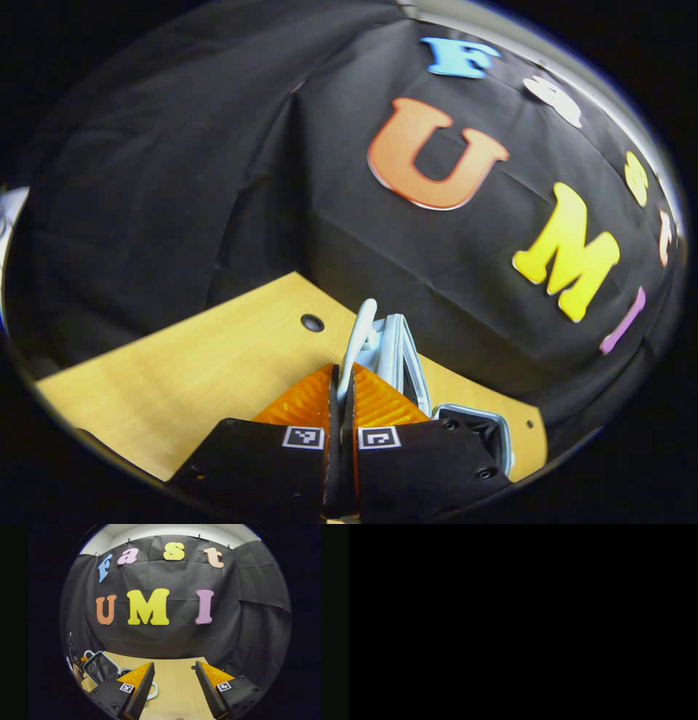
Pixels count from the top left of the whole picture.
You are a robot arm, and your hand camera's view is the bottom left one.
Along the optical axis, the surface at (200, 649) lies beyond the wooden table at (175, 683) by 31.4cm.
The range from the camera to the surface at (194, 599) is 77.9cm.
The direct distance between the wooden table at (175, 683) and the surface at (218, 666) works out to 64.4cm.
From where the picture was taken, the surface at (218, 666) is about 96.1cm away.
